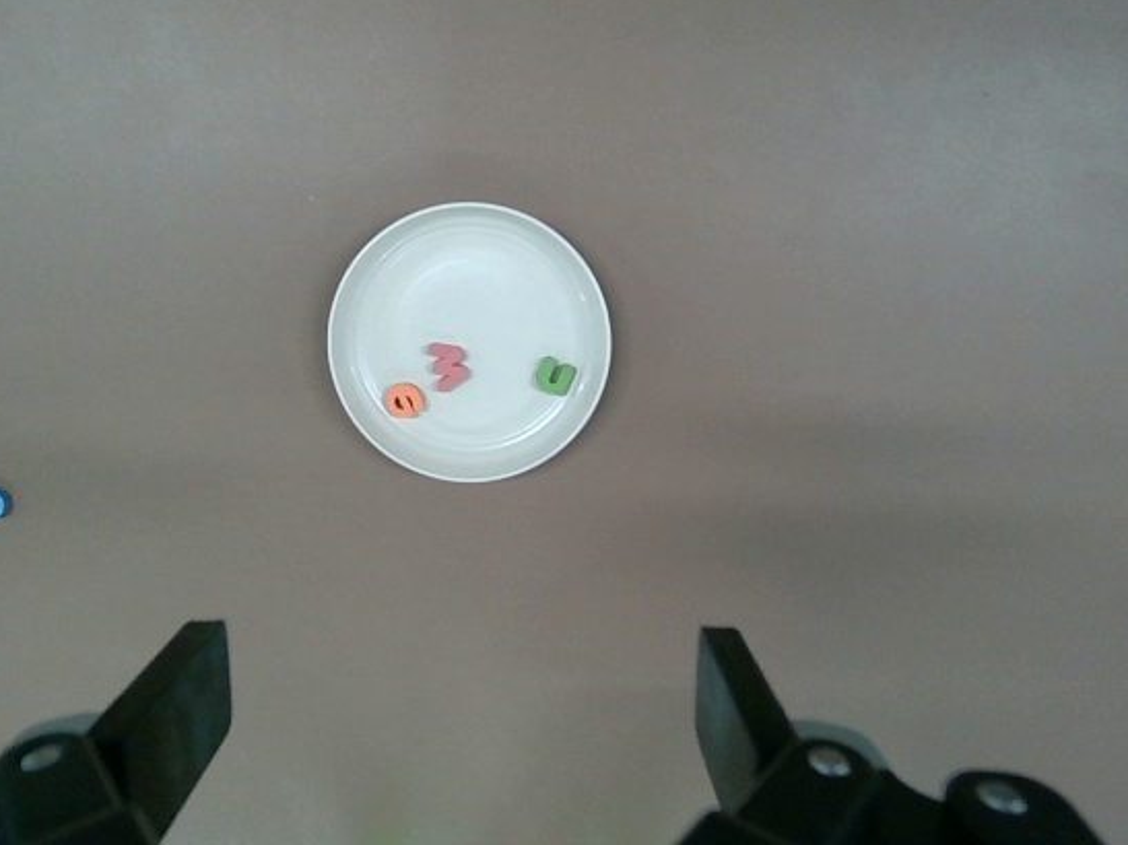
The beige plate — how wide is it in reality (inches)? A rough figure will do. Reply in plain English.
Answer:
The real width of the beige plate is roughly 8 inches.
